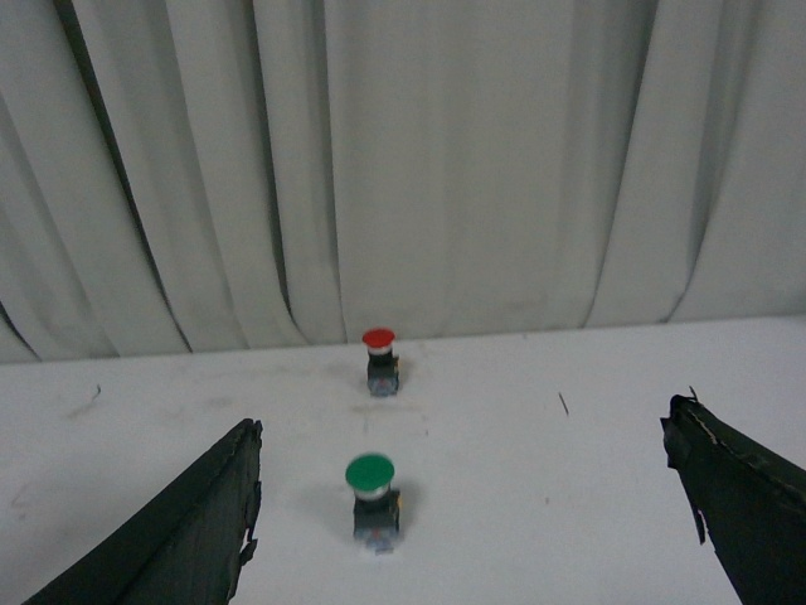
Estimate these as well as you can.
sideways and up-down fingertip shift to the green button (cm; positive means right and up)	-3.4, -22.8
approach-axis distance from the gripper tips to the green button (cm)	19.2
